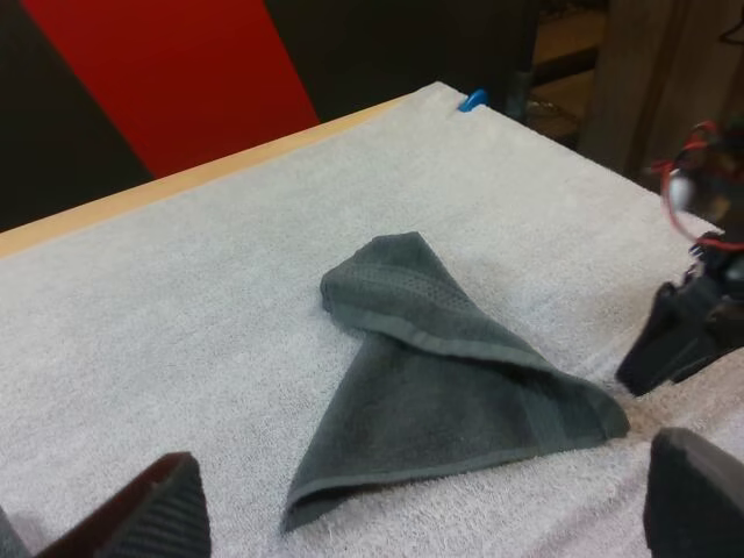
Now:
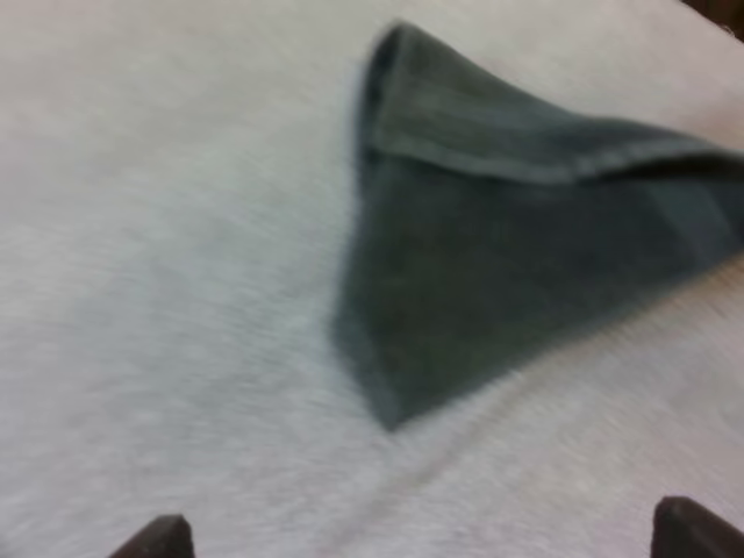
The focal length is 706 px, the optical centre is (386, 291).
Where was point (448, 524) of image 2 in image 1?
out of view
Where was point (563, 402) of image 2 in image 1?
out of view
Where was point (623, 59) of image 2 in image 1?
[628, 323]
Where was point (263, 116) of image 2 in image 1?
[328, 359]
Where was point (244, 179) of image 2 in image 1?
[307, 405]
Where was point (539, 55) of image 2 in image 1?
[556, 319]
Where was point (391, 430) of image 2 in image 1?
out of view
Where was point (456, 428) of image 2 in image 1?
out of view
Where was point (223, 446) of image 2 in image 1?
out of view
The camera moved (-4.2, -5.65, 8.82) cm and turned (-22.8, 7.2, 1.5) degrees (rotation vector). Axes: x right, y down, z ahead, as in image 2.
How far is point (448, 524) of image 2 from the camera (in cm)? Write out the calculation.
In image 1: out of view, so can't triangulate
Depth: about 35.2 cm
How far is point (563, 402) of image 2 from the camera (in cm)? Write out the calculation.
In image 1: out of view, so can't triangulate
Depth: about 39.1 cm
